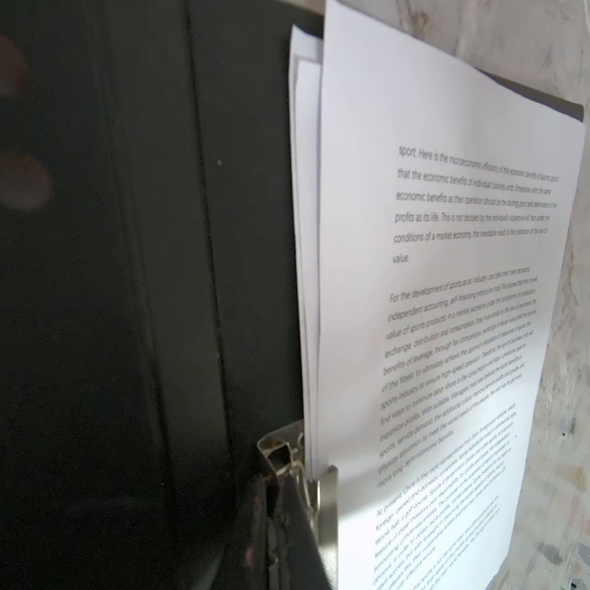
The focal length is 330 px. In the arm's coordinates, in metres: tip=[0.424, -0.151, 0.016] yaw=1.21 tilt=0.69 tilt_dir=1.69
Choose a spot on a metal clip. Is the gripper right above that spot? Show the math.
Metal clip: pixel (325, 510)
Going straight down, the gripper lands at: (259, 489)
Error right in the picture ~ 0.027 m
Error up in the picture ~ -0.018 m
Picture right, in the arm's axes = (cos(yaw), sin(yaw)) = (cos(1.21), sin(1.21)) = (0.353, 0.936)
Picture up, in the arm's axes = (-sin(yaw), cos(yaw)) = (-0.936, 0.353)
Move = error right * picture right + error up * picture up = 0.027 * (0.353, 0.936) + (-0.018) * (-0.936, 0.353) = (0.026, 0.019) m
Target = tip + move = (0.424, -0.151) + (0.026, 0.019) = (0.450, -0.132) m
Distance to move = sqrt(0.026**2 + 0.019**2) = 0.032 m
Lined up (within 0.02 m)? 0.032 >= 0.02, so no
